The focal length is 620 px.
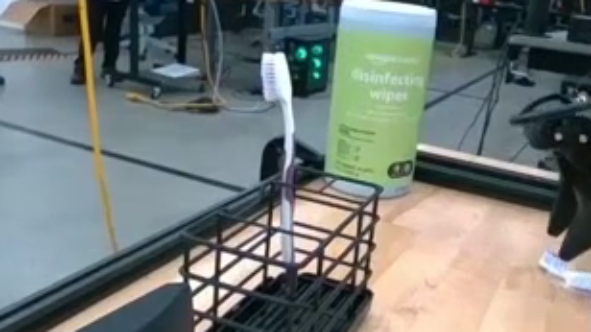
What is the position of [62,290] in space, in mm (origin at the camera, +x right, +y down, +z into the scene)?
(-159, 86, 433)

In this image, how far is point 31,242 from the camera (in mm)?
2303

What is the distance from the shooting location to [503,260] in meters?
0.575

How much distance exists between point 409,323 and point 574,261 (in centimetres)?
22.1

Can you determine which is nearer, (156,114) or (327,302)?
(327,302)

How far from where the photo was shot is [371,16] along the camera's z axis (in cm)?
64.5

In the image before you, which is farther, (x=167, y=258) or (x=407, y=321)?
(x=167, y=258)

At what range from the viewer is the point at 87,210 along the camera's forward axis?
8.537 ft

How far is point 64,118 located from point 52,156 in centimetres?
74.7

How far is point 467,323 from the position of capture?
18.27 inches

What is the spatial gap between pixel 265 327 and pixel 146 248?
13.6cm

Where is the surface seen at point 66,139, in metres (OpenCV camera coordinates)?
(-1.239, -0.142, 3.462)

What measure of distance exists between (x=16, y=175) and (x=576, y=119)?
286.5 centimetres

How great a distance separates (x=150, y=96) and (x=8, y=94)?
904mm

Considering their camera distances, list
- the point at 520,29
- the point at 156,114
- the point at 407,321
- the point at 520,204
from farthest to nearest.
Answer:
1. the point at 156,114
2. the point at 520,29
3. the point at 520,204
4. the point at 407,321

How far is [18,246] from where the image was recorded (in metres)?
2.263

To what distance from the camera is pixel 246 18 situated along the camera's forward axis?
16.273 ft

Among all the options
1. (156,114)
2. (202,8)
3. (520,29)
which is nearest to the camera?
(520,29)

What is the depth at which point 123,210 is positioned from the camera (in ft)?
8.621

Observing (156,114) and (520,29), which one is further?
(156,114)

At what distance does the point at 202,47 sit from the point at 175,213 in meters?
2.331

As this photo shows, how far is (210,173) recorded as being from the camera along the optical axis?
10.274 feet

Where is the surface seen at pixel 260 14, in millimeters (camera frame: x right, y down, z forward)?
(-270, -1183, 4956)
